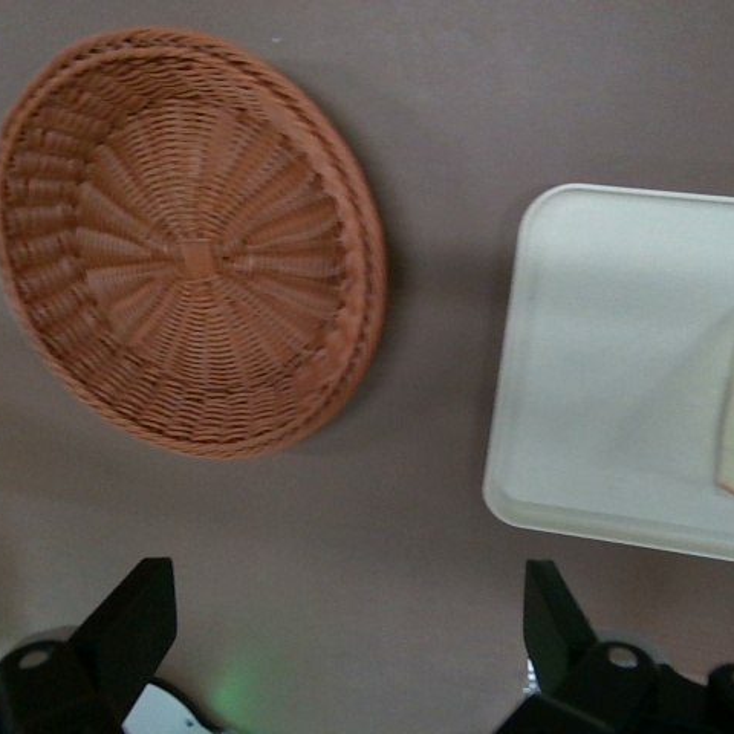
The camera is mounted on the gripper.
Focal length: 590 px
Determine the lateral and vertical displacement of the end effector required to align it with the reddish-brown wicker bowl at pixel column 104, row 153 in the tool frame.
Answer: left 20.1 cm, up 16.7 cm
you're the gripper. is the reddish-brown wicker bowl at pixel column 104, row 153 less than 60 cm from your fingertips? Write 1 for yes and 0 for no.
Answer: 1
